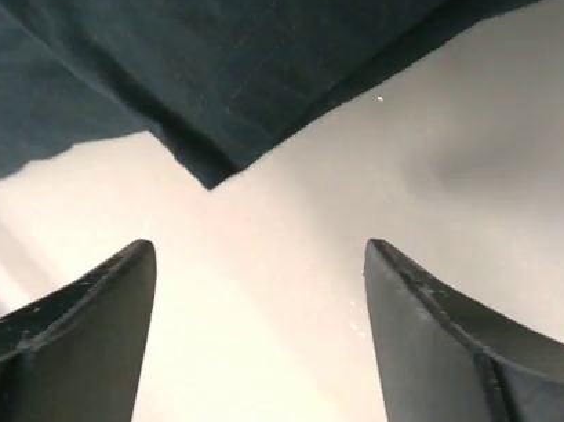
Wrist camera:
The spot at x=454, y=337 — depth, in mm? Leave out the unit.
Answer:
85
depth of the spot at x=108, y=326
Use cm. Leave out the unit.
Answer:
10.7
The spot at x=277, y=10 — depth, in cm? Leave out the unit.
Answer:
13.3
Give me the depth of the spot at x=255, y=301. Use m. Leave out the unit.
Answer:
0.255
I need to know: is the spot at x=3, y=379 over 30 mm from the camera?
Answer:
yes
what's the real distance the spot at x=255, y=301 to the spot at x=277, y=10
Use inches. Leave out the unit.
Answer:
6.0
